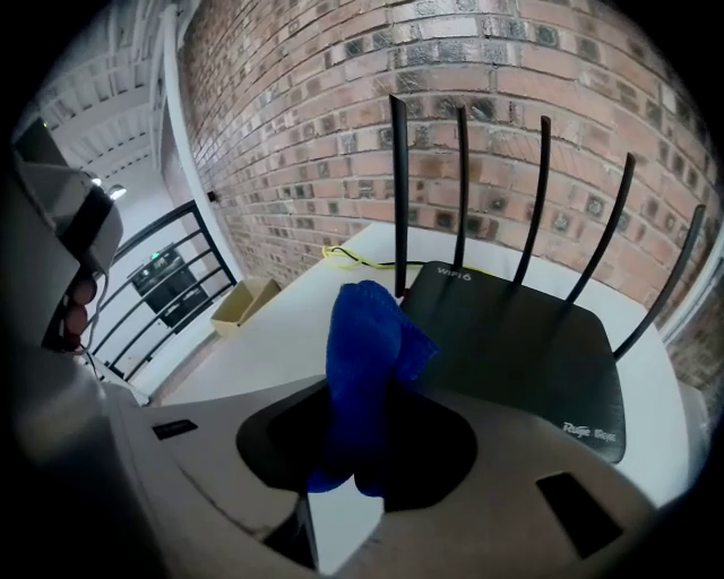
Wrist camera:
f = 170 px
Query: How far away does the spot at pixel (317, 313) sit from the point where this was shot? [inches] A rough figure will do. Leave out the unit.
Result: 9
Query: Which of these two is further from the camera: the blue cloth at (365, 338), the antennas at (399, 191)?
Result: antennas
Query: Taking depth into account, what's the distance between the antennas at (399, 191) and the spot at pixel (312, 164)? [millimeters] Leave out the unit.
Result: 480
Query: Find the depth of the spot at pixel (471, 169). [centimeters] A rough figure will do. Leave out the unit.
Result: 27
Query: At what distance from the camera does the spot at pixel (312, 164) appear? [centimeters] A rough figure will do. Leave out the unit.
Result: 45
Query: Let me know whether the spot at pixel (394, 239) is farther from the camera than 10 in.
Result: yep
